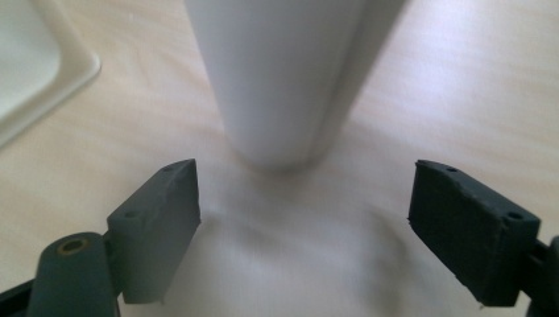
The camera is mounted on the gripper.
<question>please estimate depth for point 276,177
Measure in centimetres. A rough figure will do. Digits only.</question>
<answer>15</answer>
